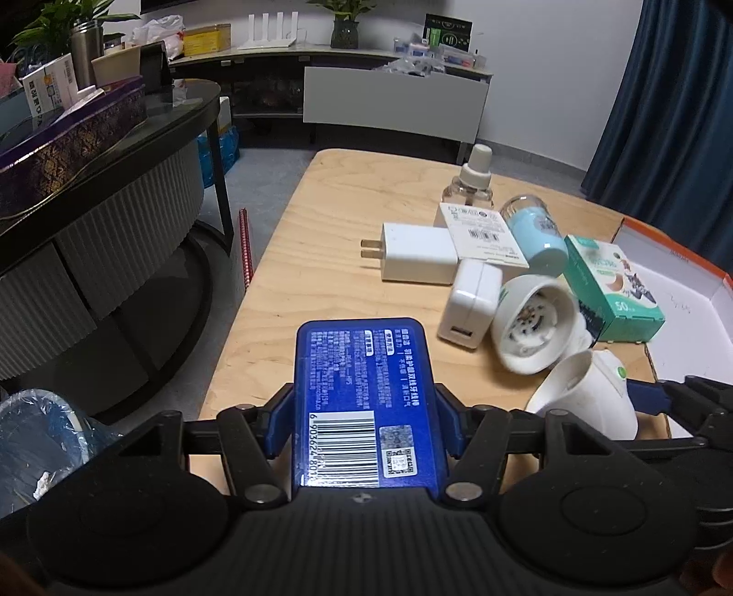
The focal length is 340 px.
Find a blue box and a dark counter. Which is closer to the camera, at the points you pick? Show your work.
Blue box: at (362, 390), depth ~ 12.7 cm
Dark counter: at (114, 159), depth ~ 23.8 cm
Compare the depths: 12.7 < 23.8
Closer: blue box
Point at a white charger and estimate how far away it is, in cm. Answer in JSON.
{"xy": [417, 252], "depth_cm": 22.3}
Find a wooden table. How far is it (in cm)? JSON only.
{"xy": [344, 206], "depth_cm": 30.1}
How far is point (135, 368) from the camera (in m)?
0.543
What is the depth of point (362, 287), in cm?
23.2
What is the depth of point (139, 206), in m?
0.356
